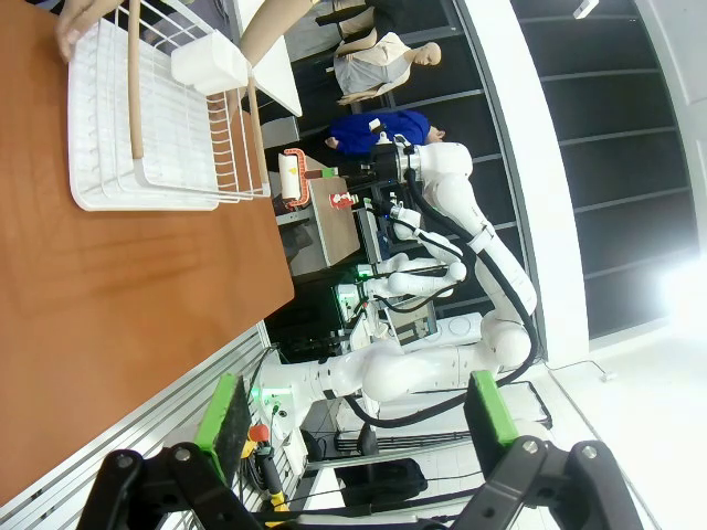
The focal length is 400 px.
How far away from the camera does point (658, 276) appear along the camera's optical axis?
3.491 meters

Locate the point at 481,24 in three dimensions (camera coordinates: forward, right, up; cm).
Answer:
(316.9, 121.3, 233.6)

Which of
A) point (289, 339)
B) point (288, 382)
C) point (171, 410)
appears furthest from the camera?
point (289, 339)

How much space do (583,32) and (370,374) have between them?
13.546ft

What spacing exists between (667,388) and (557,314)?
1.386 meters

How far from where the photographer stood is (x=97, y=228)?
469 millimetres

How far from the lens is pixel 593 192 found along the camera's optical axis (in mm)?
3417

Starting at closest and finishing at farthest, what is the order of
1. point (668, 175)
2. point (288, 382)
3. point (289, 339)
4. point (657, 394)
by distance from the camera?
point (288, 382), point (289, 339), point (657, 394), point (668, 175)

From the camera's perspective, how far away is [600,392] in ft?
9.922

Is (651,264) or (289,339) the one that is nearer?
(289,339)

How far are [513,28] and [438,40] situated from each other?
2.493 feet

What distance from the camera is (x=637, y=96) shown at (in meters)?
3.119

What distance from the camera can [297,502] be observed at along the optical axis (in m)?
0.979

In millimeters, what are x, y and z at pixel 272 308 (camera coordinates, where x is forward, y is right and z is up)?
(1036, -213, -99)

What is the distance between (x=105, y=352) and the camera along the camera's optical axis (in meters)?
0.436

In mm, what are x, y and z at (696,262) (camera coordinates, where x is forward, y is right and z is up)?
(3375, 3933, 100)

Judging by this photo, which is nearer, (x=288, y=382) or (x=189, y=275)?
(x=189, y=275)

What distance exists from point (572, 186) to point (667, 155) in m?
1.304

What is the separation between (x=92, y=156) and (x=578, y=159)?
3.977 meters

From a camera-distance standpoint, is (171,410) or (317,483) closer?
(171,410)

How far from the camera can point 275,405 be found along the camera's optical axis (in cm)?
100.2

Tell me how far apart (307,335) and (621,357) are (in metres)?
3.272

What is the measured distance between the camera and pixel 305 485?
3.581 feet
